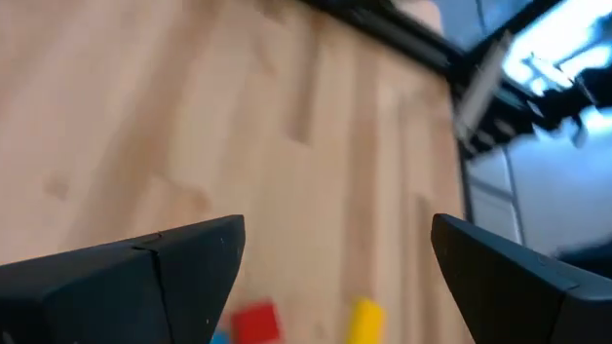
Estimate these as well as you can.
Measured from the camera, the red cube seen at [255, 323] is 8.9 inches away.
Of the surface at [592, 224] and the surface at [225, 161], the one with the larger depth is the surface at [592, 224].
Between the surface at [196, 42] and the surface at [54, 21], the one more in the foreground is the surface at [54, 21].
From the viewpoint of this photo, the yellow bar seen at [363, 321] is 10.9 inches away.
In camera coordinates, the surface at [286, 127] has a depth of 13.2 inches.
Comparing the surface at [536, 232] with the surface at [315, 65], the object at greater depth is the surface at [536, 232].
The vector from the red cube seen at [255, 323] to the yellow bar seen at [363, 321] has a length of 4.1 inches.
